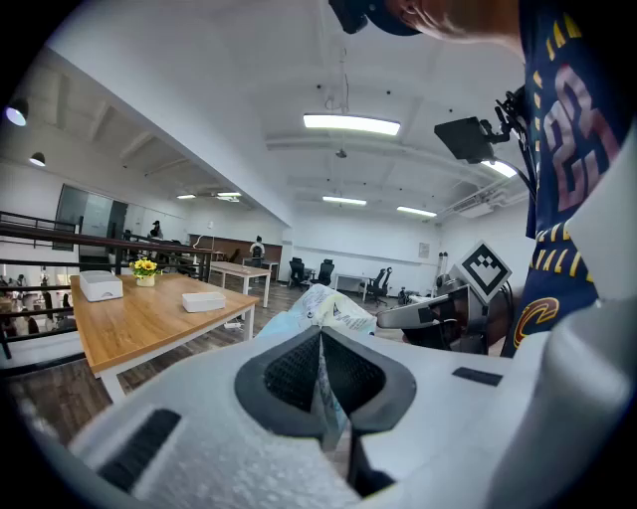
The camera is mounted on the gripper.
### Is the camera closer to point (x=382, y=254) than to point (x=378, y=155)?
(A) No (B) Yes
A

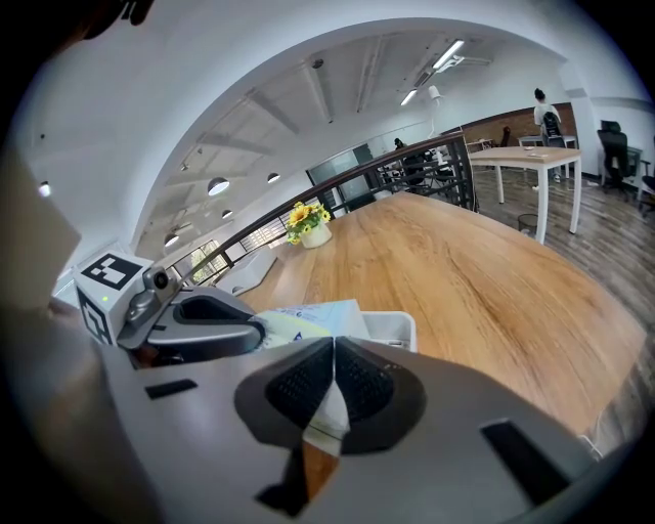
### Is the camera closer to point (x=250, y=190) than to point (x=242, y=157)?
(A) Yes (B) No
B

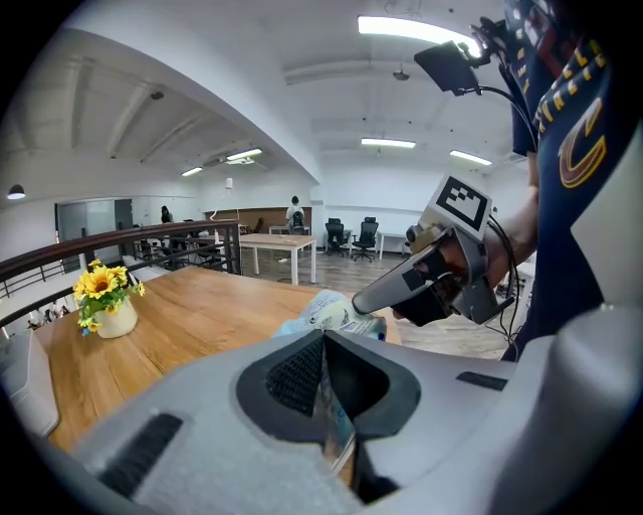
### Is the camera closer to point (x=276, y=212) than to point (x=373, y=157)?
(A) No (B) Yes
A

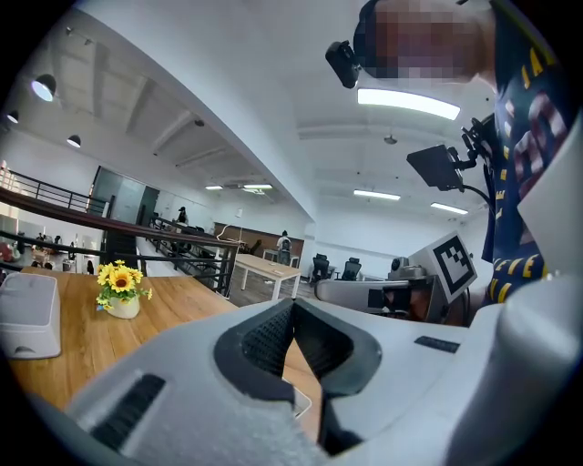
### Is the camera closer to point (x=326, y=273) than to point (x=397, y=144)?
(A) No (B) Yes
A

